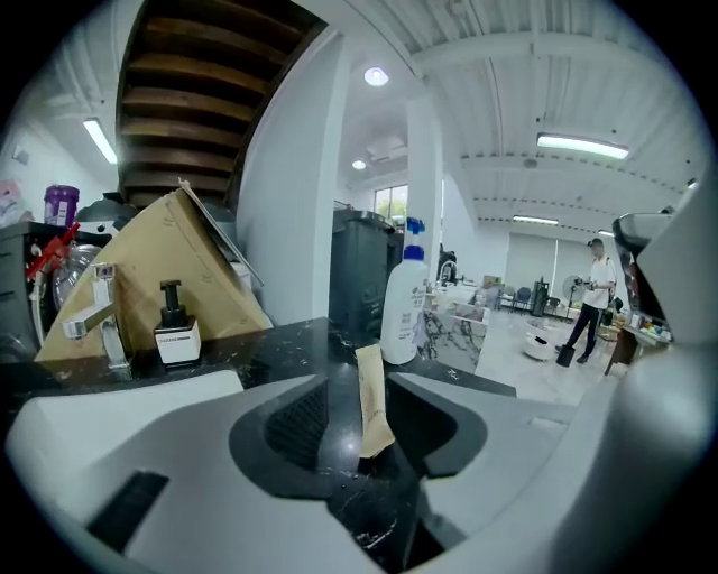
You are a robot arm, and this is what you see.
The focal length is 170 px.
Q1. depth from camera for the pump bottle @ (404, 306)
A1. The camera is separated from the pump bottle @ (404, 306) by 10.7 in.

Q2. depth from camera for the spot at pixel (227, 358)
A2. The camera is separated from the spot at pixel (227, 358) by 9.7 in.

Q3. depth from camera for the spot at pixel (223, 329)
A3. The camera is separated from the spot at pixel (223, 329) by 12.4 in.

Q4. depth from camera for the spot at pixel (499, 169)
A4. The camera is separated from the spot at pixel (499, 169) by 74.3 in.

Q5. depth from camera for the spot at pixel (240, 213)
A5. The camera is separated from the spot at pixel (240, 213) by 65.4 in.

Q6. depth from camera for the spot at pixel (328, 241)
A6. The camera is separated from the spot at pixel (328, 241) by 29.7 in.

